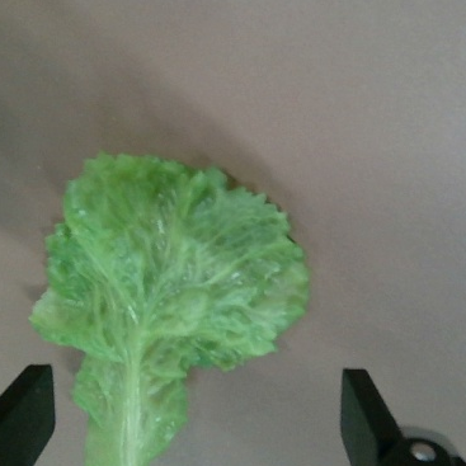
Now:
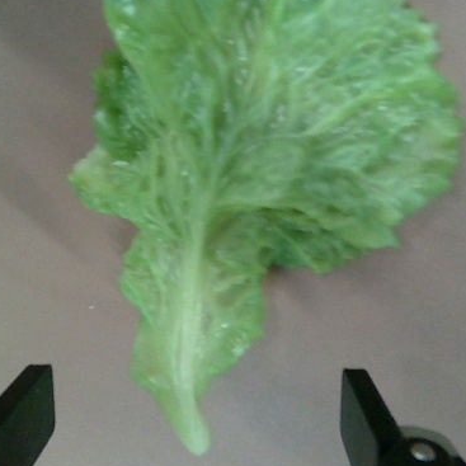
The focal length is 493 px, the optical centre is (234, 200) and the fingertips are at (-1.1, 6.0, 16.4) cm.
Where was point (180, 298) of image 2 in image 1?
[124, 404]
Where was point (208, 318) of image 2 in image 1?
[145, 415]
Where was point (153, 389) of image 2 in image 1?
out of view
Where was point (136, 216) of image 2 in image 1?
[87, 346]
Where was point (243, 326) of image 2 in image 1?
[171, 417]
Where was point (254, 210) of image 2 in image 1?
[176, 336]
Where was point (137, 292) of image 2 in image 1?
[87, 401]
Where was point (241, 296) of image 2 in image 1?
[169, 394]
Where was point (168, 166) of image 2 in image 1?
[109, 305]
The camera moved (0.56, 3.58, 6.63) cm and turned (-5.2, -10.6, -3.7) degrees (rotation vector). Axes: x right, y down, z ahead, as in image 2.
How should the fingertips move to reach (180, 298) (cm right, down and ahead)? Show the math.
Same point in image 1: (124, 404)
Lens distortion: small
With the camera's turn undone = (124, 404) rotated by (5.2, 10.6, 3.7) degrees = (208, 345)
Parallax in y = 345 - 298 = 47 px
Pixels from centre = 345 - 200 = 145 px
Depth = (focal length * move down - pixels from centre * move ahead) / parallax = (493 * 3.58 - 145 * 6.63) / 47 = (1764.94 - 961.35) / 47 = 803.59 / 47 = 17.1 cm
Right of the camera = (x - centre x) * depth / focal length = (180 - 234) * 17.1 / 493 = -1.9 cm
Down from the camera = (y - centre y) * depth / focal length = (298 - 200) * 17.1 / 493 = 3.4 cm
Offset = (right, down, depth) - fingertips = (-1.9, 3.4, 17.1) - (-1.1, 6.0, 16.4) = (-0.8, -2.6, 0.7) cm
If I closed now, would that point be between the fingertips? no
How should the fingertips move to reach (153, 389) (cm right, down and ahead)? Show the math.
Same point in image 1: out of view, so can't triangulate
Estimated depth ≈ 17.7 cm
Right of the camera = (x - centre x) * depth / focal length = (153 - 234) * 17.7 / 493 = -2.9 cm
Down from the camera = (y - centre y) * depth / focal length = (389 - 200) * 17.7 / 493 = 6.8 cm
Offset = (right, down, depth) - fingertips = (-2.9, 6.8, 17.7) - (-1.1, 6.0, 16.4) = (-1.8, 0.8, 1.3) cm
If I closed now, would that point be between the fingertips? maybe
